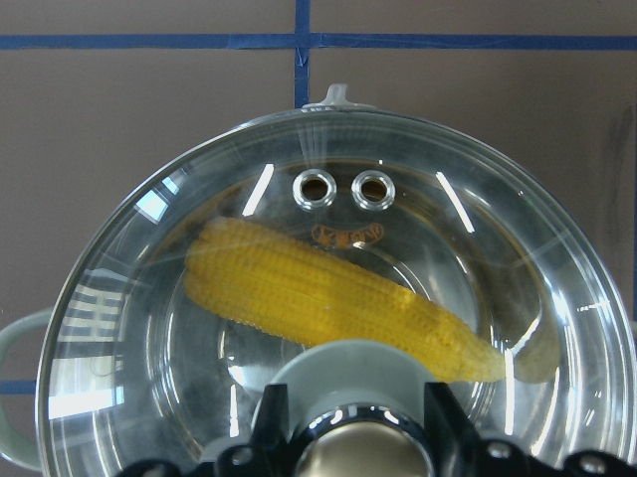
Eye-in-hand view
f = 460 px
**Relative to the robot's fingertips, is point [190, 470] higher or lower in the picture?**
lower

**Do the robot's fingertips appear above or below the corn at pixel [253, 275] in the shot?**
below

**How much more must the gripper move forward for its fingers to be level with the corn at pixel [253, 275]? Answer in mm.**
about 70 millimetres

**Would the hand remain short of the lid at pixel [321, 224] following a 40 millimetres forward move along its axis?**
yes

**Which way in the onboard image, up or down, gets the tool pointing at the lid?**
up

